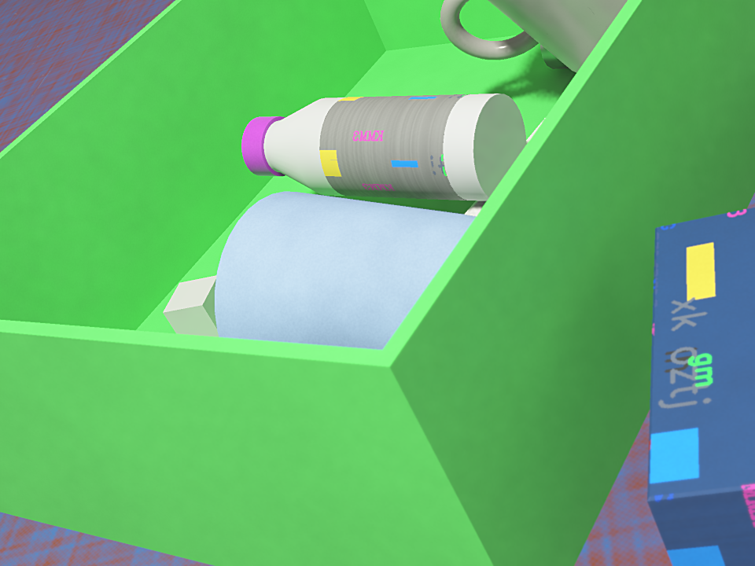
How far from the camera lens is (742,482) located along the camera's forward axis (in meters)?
0.29

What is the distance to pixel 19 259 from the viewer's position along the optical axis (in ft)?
1.82

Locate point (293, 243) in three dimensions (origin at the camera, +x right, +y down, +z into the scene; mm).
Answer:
(-32, -15, 444)

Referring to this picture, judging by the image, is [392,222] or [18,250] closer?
[392,222]

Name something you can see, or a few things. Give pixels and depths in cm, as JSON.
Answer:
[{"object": "bottle", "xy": [392, 145], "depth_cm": 51.9}]

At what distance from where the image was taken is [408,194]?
53.3 centimetres

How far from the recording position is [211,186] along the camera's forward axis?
0.65 m

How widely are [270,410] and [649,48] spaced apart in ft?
0.62

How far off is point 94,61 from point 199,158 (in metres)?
0.42

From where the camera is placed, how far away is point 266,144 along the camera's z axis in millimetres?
576

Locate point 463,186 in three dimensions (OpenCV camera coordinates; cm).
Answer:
(3.7, -4.2, 50.8)

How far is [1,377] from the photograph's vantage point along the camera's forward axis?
0.43 meters

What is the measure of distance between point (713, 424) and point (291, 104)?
44.6 cm

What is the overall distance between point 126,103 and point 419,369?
0.34 m

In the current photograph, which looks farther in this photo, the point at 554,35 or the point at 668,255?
the point at 554,35

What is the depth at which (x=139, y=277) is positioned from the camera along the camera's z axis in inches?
24.18

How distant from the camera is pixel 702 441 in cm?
30.2

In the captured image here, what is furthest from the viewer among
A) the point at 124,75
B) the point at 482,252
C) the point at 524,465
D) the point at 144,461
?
the point at 124,75
